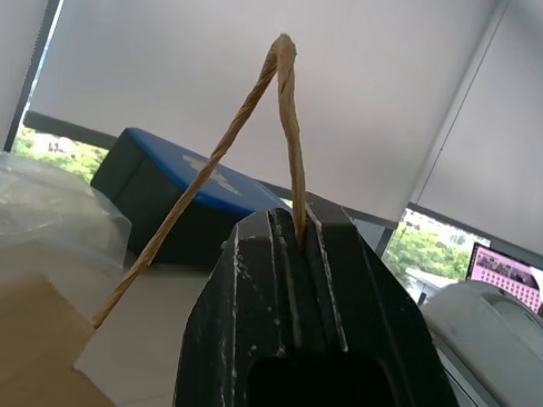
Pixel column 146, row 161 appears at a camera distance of 53.6 cm.
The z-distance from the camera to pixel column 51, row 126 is 66.1 cm.
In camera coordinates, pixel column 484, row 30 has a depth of 117.5 cm.
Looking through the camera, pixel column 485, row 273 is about 123.1 cm away.
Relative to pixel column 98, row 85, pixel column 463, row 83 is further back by 51.7 cm.
